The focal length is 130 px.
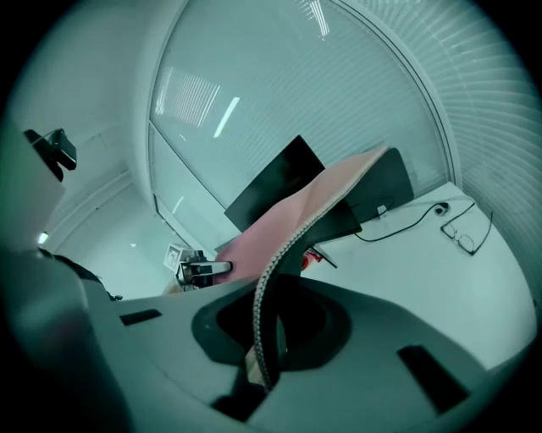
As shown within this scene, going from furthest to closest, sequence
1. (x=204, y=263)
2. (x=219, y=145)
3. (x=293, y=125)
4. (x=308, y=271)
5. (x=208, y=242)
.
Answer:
(x=208, y=242)
(x=219, y=145)
(x=308, y=271)
(x=293, y=125)
(x=204, y=263)

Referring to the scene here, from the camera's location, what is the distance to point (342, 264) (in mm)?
457

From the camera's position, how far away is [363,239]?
1.483ft

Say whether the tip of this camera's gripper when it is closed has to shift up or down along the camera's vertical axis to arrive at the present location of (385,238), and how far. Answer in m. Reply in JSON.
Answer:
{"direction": "down", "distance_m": 0.035}

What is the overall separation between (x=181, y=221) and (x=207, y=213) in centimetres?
94.4

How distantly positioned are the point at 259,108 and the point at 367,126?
1.403 ft

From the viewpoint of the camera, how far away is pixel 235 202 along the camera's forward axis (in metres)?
0.640

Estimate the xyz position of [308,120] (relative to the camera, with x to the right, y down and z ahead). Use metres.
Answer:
(0.140, -0.360, 0.414)

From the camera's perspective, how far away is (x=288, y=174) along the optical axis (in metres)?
0.400

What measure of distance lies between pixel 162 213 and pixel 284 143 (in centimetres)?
313.9

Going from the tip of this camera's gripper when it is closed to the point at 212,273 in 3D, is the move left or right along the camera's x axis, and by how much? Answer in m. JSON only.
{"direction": "left", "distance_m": 0.132}

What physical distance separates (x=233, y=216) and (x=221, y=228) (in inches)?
23.03

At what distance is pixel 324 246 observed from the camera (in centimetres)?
60.5

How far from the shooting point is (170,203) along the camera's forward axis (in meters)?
1.542

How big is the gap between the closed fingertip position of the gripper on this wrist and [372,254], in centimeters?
46.9

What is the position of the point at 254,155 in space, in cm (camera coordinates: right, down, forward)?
(-8.8, -29.9, 60.5)

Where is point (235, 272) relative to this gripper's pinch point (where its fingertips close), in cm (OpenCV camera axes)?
(-7.5, 7.9, 16.4)

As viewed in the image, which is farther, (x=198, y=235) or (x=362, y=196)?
(x=198, y=235)

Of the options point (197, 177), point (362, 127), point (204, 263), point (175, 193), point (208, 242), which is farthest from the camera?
point (208, 242)

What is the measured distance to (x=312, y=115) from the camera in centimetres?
39.8

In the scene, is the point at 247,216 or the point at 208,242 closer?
the point at 247,216

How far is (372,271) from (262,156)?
65.4cm

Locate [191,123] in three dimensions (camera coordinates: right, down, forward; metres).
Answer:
(-0.501, -0.568, 0.624)

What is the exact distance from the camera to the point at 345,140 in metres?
0.403

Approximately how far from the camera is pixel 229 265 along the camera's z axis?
0.277 meters

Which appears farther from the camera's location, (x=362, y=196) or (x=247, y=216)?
(x=247, y=216)

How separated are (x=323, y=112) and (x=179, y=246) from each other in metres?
0.632
